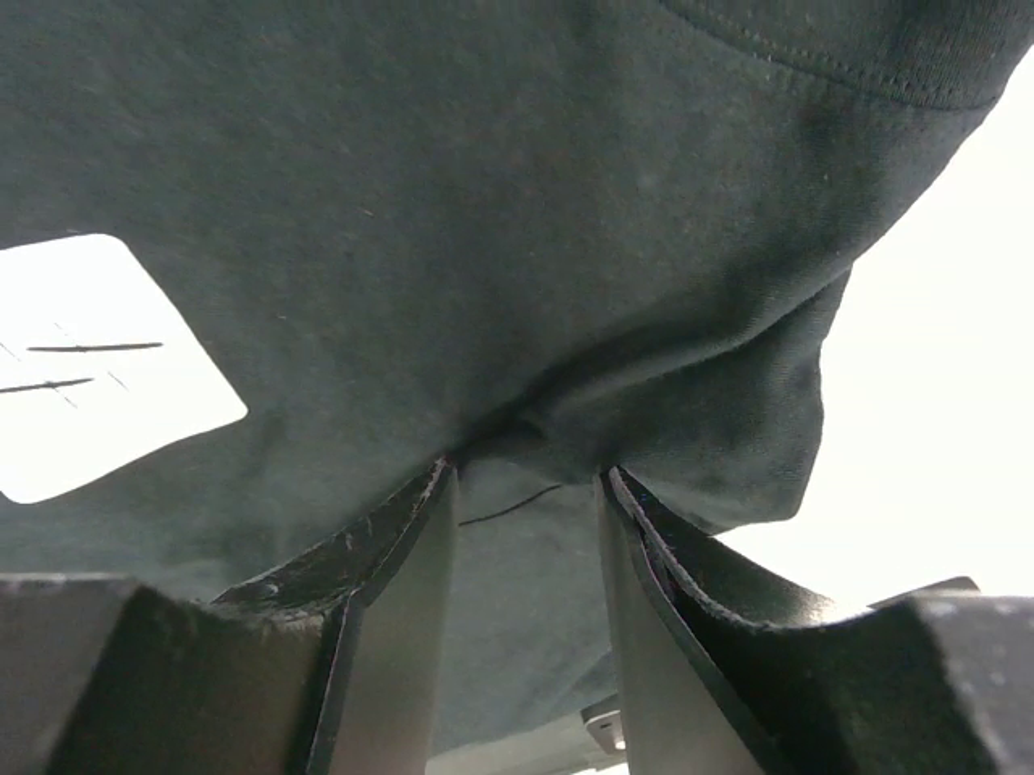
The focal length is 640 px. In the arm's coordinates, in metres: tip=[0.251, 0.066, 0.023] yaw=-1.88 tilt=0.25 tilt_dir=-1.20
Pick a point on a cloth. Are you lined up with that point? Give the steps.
Cloth: at (487, 176)
Where the gripper would land: (515, 441)
Gap right in the picture ≈ -0.003 m
Gap up in the picture ≈ 0.066 m
Picture right, in the arm's axes = (cos(yaw), sin(yaw)) = (cos(-1.88), sin(-1.88)) = (-0.304, -0.953)
Picture up, in the arm's axes = (-sin(yaw), cos(yaw)) = (0.953, -0.304)
Move = gap right × picture right + gap up × picture up = -0.003 × (-0.304, -0.953) + 0.066 × (0.953, -0.304) = (0.064, -0.017) m
Target = tip + move = (0.251, 0.066) + (0.064, -0.017) = (0.315, 0.049) m
Length of the move = √(0.064² + (-0.017)²) = 0.066 m
Lined up (within 0.02 m)? 0.066 ≥ 0.02, so no
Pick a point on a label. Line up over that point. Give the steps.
Label: at (97, 364)
Where the gripper would land: (515, 441)
Gap right in the picture ≈ -0.083 m
Gap up in the picture ≈ 0.036 m
Picture right, in the arm's axes = (cos(yaw), sin(yaw)) = (cos(-1.88), sin(-1.88)) = (-0.304, -0.953)
Picture up, in the arm's axes = (-sin(yaw), cos(yaw)) = (0.953, -0.304)
Move = gap right × picture right + gap up × picture up = -0.083 × (-0.304, -0.953) + 0.036 × (0.953, -0.304) = (0.060, 0.068) m
Target = tip + move = (0.251, 0.066) + (0.060, 0.068) = (0.311, 0.134) m
Length of the move = √(0.060² + 0.068²) = 0.091 m
Already lined up (within 0.02 m)? 0.091 ≥ 0.02, so no
